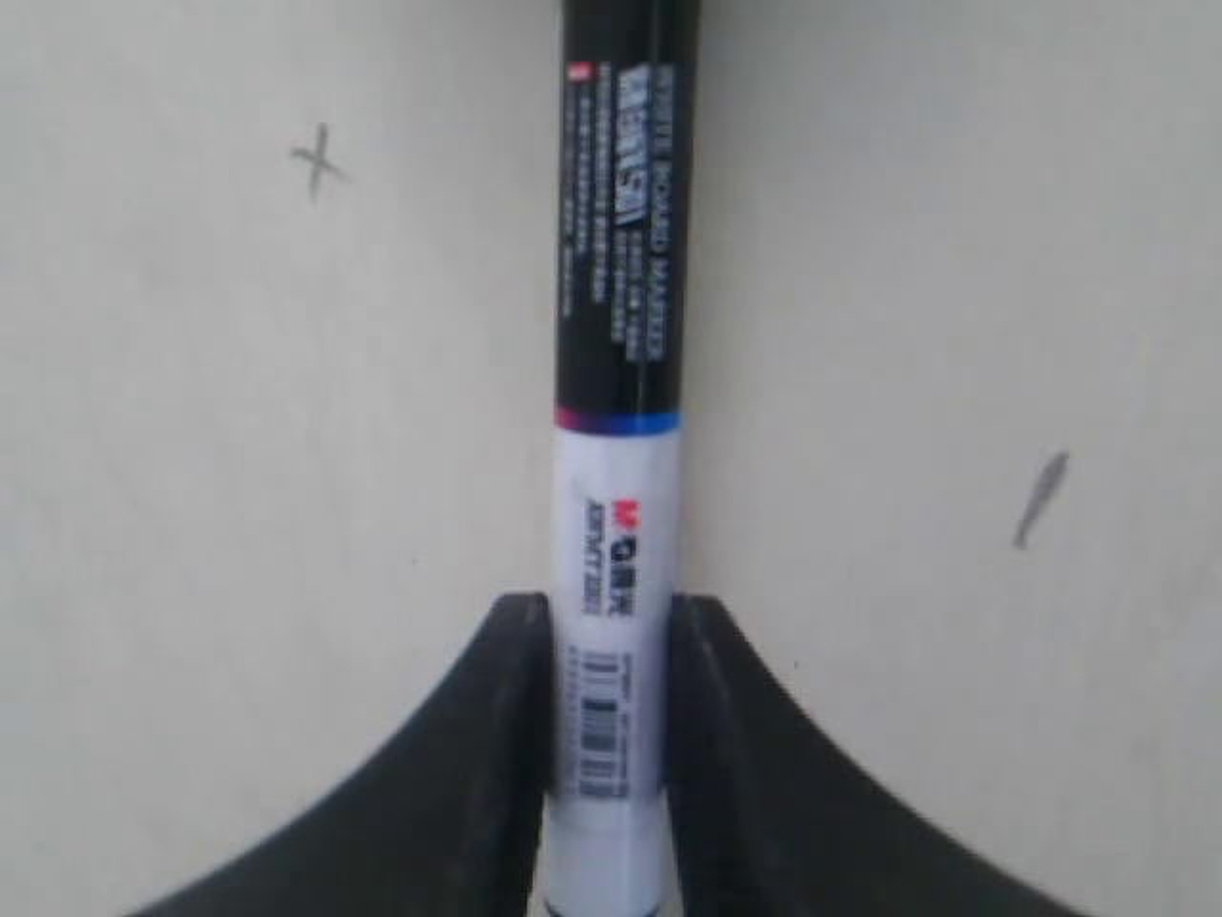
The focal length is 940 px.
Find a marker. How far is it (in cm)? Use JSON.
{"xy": [631, 48], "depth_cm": 9.3}
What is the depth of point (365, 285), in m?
0.132
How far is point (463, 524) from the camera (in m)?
0.139
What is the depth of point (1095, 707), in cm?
12.5
